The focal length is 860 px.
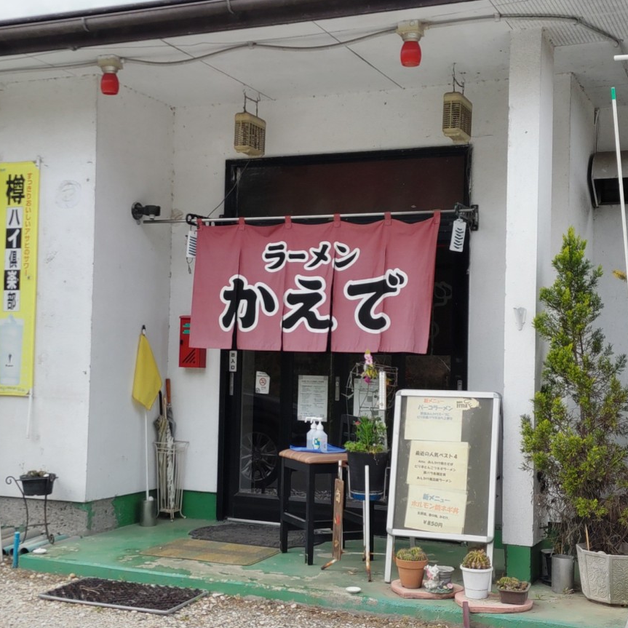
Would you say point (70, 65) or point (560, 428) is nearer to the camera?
point (560, 428)

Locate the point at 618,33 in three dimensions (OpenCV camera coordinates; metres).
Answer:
(2.32, -2.13, 6.61)

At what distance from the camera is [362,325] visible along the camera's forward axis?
7515 mm

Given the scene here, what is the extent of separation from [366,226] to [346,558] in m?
2.85

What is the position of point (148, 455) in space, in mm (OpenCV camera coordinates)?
(-1648, 1402, 8493)

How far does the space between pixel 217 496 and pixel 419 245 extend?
3.30 metres

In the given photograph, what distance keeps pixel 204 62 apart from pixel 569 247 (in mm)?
3598

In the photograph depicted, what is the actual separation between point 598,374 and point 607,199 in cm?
258

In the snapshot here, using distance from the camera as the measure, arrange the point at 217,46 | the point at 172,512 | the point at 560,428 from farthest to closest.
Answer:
the point at 172,512 → the point at 217,46 → the point at 560,428

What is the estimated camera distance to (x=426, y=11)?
20.7 feet

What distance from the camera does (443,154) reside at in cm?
797

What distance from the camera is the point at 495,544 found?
7529 mm

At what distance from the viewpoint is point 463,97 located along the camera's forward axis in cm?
757

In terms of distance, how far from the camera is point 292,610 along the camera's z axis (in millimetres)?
5993

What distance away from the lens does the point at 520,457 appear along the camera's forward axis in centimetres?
631

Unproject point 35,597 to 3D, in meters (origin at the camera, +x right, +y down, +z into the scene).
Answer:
(-2.04, 2.07, 6.24)

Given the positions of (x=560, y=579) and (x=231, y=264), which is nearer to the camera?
(x=560, y=579)

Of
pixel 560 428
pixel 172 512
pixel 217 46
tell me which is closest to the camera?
pixel 560 428

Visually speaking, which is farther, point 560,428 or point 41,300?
point 41,300

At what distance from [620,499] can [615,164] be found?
3.43 m

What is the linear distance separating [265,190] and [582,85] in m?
3.12

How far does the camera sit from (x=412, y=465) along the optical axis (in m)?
6.45

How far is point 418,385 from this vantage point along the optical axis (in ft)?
26.3
